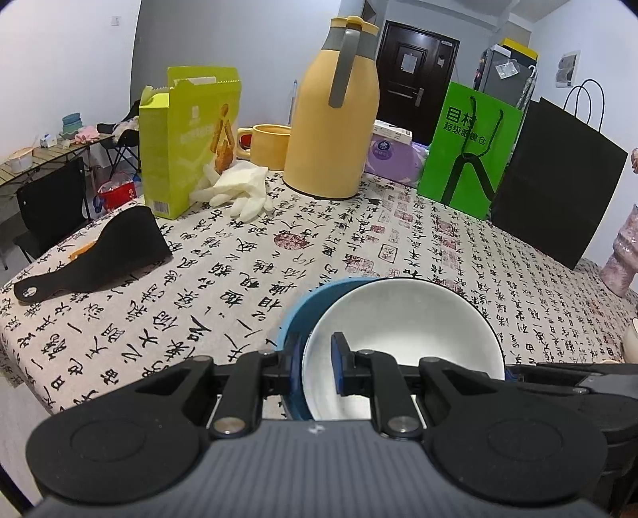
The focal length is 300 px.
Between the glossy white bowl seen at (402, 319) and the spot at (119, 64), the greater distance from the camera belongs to the spot at (119, 64).
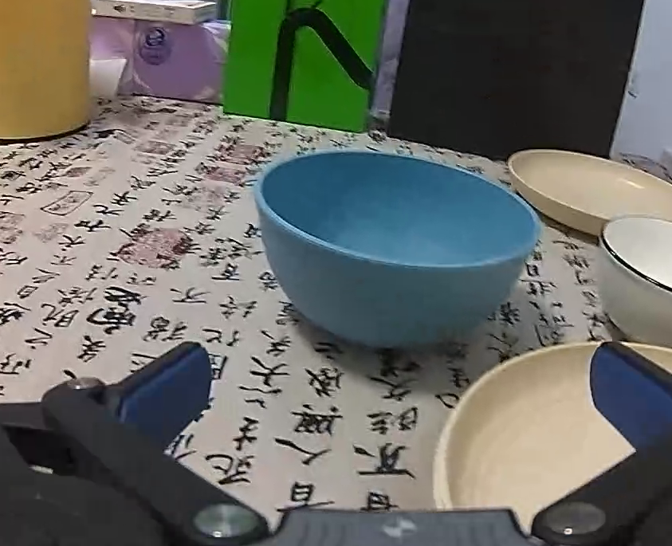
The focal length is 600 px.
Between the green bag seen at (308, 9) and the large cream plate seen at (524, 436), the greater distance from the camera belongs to the green bag.
